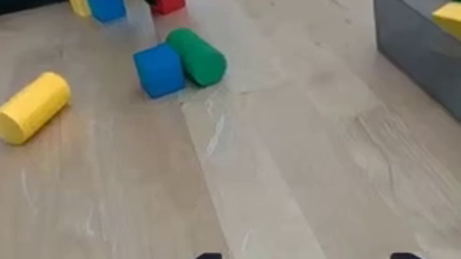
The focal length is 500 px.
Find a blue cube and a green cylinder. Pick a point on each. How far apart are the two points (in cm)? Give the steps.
Blue cube: pixel (157, 59), depth ≈ 39.7 cm
Green cylinder: pixel (205, 64), depth ≈ 40.2 cm
Gap across the image ≈ 3.8 cm
Depth gap = 40.2 - 39.7 = 0.5 cm
Total distance = √(gap across the image² + depth gap²) = √(3.8² + 0.5²) = 3.8 cm
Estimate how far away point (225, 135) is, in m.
0.360
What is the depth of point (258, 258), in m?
0.270
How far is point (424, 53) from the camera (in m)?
0.354
